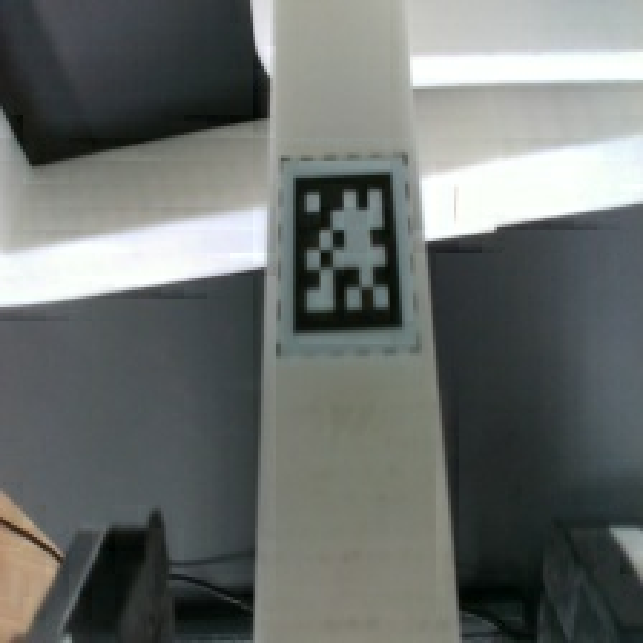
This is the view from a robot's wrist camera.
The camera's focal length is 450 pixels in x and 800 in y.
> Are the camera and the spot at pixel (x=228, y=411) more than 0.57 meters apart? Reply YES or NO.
NO
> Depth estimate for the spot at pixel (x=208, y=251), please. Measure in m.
about 0.188 meters
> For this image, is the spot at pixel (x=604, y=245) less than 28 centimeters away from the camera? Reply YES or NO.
YES
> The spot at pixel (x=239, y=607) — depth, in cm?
about 47.6 centimeters
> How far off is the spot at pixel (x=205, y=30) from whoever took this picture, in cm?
about 17.5 centimeters
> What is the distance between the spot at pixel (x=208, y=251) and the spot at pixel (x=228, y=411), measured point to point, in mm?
about 133 millimeters
